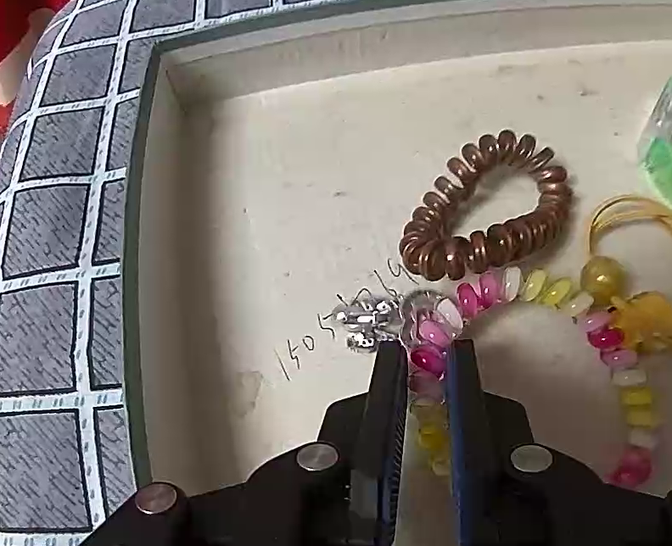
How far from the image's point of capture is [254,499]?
7.2 centimetres

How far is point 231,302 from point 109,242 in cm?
5.4

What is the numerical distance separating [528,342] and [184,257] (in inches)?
4.10

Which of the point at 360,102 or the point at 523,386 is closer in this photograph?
the point at 523,386

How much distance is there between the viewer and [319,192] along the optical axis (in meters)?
0.17

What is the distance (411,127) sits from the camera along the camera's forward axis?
0.18 m

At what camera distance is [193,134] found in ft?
0.60

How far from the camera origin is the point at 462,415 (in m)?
0.09

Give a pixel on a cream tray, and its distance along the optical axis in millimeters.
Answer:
(269, 117), 186 millimeters

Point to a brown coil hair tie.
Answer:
(490, 201)

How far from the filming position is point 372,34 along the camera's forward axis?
178 mm

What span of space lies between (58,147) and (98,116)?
0.02 metres

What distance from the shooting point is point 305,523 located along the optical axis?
0.07 metres

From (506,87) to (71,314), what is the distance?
0.18 m

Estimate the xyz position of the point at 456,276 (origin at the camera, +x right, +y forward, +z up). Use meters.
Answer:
(0.032, 0.136, -0.001)

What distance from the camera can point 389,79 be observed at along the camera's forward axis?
18.9 cm

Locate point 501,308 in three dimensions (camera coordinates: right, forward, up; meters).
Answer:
(0.046, 0.142, -0.010)

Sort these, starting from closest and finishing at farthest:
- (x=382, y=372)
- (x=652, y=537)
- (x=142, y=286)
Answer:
(x=652, y=537) → (x=382, y=372) → (x=142, y=286)

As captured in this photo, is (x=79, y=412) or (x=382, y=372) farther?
(x=79, y=412)
